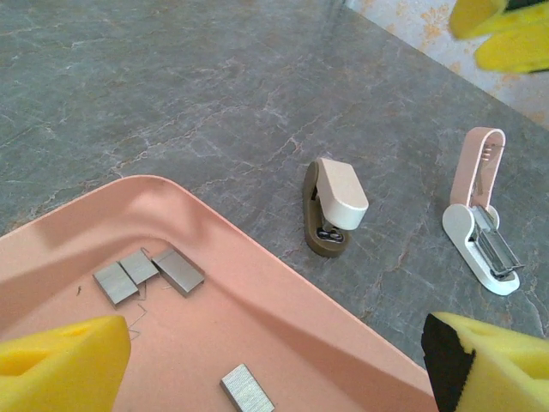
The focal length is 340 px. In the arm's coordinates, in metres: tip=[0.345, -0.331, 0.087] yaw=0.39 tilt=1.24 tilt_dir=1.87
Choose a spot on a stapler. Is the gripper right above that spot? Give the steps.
Stapler: at (480, 219)
Going straight down, the gripper lands at: (233, 398)
Error right in the picture ≈ 0.165 m
Error up in the picture ≈ 0.122 m
Picture right, in the arm's axes = (cos(yaw), sin(yaw)) = (cos(0.39), sin(0.39)) = (0.925, 0.380)
Picture up, in the arm's axes = (-sin(yaw), cos(yaw)) = (-0.380, 0.925)
Move = error right × picture right + error up × picture up = 0.165 × (0.925, 0.380) + 0.122 × (-0.380, 0.925) = (0.106, 0.176) m
Goal = tip + move = (0.345, -0.331) + (0.106, 0.176) = (0.451, -0.155) m
Length of the move = √(0.106² + 0.176²) = 0.205 m
Lined up (within 0.02 m)? 0.205 ≥ 0.02, so no
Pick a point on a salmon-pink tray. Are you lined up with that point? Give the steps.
Salmon-pink tray: at (257, 292)
Going straight down, the gripper lands at: (233, 398)
Error right in the picture ≈ 0.005 m
Error up in the picture ≈ 0.042 m
Picture right, in the arm's axes = (cos(yaw), sin(yaw)) = (cos(0.39), sin(0.39)) = (0.925, 0.380)
Picture up, in the arm's axes = (-sin(yaw), cos(yaw)) = (-0.380, 0.925)
Move = error right × picture right + error up × picture up = 0.005 × (0.925, 0.380) + 0.042 × (-0.380, 0.925) = (-0.011, 0.041) m
Goal = tip + move = (0.345, -0.331) + (-0.011, 0.041) = (0.334, -0.290) m
Length of the move = √((-0.011)² + 0.041²) = 0.042 m
Lined up (within 0.02 m)? 0.042 ≥ 0.02, so no
